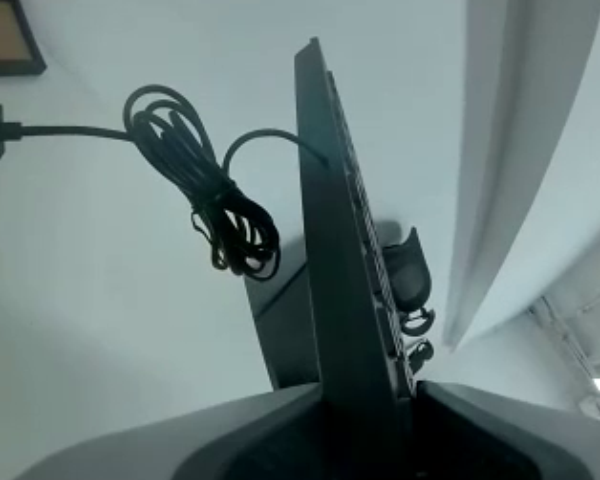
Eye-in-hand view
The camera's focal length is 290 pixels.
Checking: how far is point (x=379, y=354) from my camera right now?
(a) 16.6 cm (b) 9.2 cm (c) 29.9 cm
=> (b) 9.2 cm
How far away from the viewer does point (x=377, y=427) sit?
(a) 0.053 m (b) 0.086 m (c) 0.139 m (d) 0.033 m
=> (b) 0.086 m
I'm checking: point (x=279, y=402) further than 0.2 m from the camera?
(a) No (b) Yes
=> (a) No
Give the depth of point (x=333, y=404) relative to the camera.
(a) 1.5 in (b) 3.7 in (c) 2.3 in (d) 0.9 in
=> (b) 3.7 in
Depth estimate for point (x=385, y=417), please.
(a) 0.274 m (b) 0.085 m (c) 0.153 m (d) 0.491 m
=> (b) 0.085 m
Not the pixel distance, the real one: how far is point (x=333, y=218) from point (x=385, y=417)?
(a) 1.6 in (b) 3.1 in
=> (b) 3.1 in
